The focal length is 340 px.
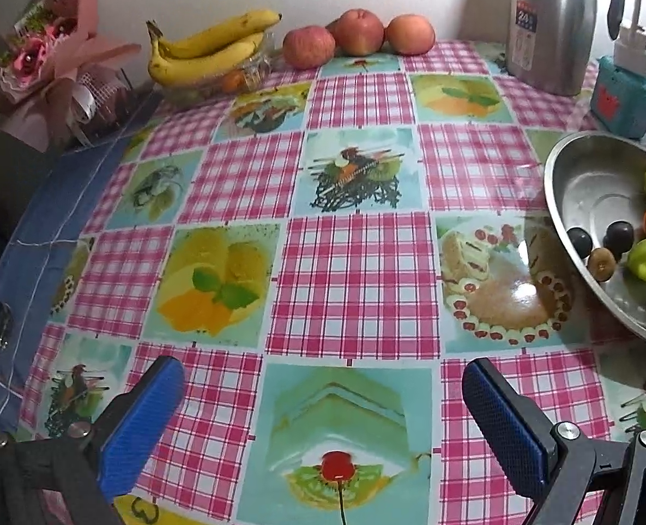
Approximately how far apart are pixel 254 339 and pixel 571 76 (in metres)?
0.490

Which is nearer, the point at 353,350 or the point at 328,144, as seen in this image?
the point at 353,350

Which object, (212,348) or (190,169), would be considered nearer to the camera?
(212,348)

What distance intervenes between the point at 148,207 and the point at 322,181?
0.668 ft

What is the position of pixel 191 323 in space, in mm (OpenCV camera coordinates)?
(-107, 49, 255)

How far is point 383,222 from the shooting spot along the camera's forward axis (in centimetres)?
27.0

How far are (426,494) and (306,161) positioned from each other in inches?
11.97

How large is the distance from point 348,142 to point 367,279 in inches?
6.32

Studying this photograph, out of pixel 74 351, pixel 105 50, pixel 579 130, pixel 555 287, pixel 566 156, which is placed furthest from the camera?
pixel 105 50

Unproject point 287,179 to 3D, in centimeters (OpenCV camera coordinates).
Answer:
(-3.4, -8.1, 31.9)

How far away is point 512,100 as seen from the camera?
32.5 centimetres

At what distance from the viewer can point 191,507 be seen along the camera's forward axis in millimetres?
165

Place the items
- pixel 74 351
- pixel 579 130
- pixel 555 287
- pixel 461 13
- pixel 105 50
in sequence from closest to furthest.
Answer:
pixel 555 287
pixel 74 351
pixel 579 130
pixel 105 50
pixel 461 13

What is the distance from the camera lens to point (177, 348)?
245 mm

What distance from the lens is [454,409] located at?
0.604ft

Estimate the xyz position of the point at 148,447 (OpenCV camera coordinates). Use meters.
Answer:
(-0.049, 0.053, 0.075)

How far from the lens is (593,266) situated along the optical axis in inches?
7.66

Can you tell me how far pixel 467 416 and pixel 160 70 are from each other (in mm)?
548

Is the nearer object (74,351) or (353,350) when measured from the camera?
(353,350)

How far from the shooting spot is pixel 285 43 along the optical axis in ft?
1.335

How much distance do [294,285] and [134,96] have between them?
57.0 cm

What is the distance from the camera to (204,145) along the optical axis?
379mm

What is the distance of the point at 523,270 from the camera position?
0.734ft
